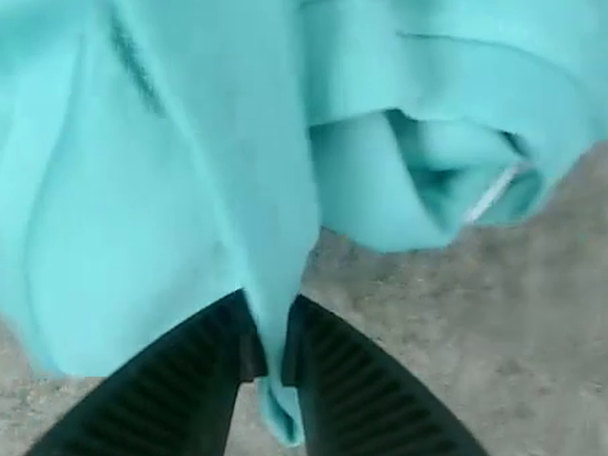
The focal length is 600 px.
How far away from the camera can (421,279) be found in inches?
6.70

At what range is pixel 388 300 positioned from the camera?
172 mm

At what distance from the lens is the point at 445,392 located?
7.30 inches

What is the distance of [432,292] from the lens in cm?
17.2

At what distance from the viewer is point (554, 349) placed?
18.1 centimetres

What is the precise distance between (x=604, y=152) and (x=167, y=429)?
0.13 meters

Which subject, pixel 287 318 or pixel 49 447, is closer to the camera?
pixel 49 447

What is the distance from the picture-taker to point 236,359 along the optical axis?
114 mm

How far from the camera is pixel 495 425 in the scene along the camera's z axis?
0.19m

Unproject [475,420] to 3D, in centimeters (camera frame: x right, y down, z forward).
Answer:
(5.3, 5.9, 19.0)

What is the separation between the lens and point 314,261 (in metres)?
0.17

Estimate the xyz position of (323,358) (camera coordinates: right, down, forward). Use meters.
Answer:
(0.004, 0.023, 0.110)

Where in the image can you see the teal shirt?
[180, 124]

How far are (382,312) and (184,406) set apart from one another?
0.286 ft

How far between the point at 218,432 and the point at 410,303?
8.5 cm

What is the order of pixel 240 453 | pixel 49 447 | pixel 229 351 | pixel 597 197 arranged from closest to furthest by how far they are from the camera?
pixel 49 447 < pixel 229 351 < pixel 597 197 < pixel 240 453

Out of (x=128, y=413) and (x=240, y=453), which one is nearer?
(x=128, y=413)
